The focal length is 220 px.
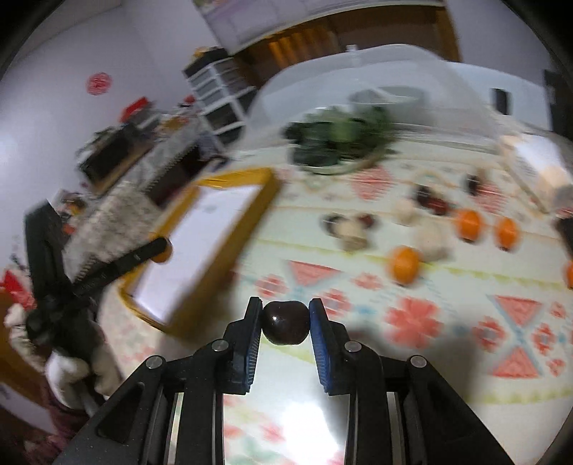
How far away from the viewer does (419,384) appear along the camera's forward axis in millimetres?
51

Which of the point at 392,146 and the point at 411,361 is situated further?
the point at 392,146

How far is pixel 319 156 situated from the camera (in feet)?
1.117

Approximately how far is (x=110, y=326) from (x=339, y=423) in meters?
0.465

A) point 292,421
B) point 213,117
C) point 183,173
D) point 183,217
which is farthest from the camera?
point 183,173

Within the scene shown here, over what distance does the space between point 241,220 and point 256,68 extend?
67.57 inches

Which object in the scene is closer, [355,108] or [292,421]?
[292,421]

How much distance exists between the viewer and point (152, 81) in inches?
53.70

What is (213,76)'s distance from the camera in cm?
111.9

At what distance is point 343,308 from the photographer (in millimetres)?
203

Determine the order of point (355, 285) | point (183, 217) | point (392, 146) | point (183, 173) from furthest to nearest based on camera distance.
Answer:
point (183, 173) → point (183, 217) → point (392, 146) → point (355, 285)

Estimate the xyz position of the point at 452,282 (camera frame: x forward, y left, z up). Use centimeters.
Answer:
(16.7, -16.6, -3.5)

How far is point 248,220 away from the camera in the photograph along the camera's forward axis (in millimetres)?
321

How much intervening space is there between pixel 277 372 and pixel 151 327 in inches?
9.04

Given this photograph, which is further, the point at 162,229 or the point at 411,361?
the point at 162,229

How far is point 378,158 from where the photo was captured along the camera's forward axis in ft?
1.115

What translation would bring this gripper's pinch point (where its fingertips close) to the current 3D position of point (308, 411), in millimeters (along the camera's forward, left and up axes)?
(20, -21, -105)

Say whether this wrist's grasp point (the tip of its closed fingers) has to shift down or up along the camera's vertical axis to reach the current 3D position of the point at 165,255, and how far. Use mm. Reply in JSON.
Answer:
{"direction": "up", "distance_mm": 28}

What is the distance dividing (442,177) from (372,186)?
116mm

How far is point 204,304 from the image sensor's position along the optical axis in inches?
10.28

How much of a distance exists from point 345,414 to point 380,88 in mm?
596

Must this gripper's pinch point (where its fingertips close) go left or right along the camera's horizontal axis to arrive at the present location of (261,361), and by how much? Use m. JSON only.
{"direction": "left", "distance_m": 0.023}

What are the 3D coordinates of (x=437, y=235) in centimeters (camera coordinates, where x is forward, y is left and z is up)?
(17.4, -14.9, 1.2)

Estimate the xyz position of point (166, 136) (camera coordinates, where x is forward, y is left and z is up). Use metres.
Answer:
(1.308, 0.858, 0.821)

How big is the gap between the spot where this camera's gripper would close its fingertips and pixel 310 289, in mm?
108

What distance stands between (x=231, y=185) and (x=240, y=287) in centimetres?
26.1

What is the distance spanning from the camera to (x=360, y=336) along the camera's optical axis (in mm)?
178
